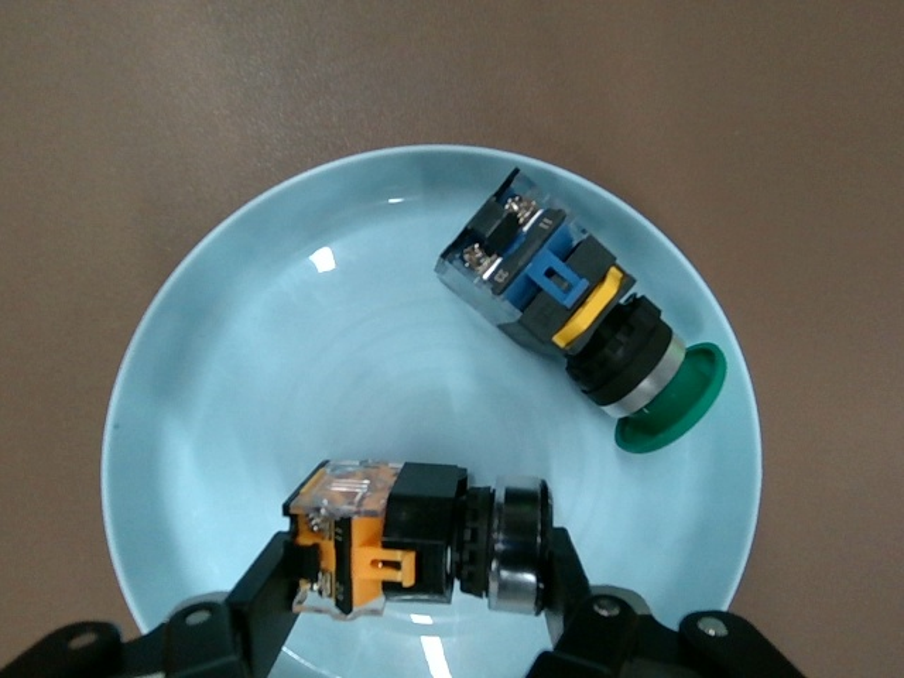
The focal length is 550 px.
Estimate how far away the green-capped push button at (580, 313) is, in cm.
14.1
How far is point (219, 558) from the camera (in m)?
0.167
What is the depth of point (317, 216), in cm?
15.6
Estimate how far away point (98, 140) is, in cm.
16.0
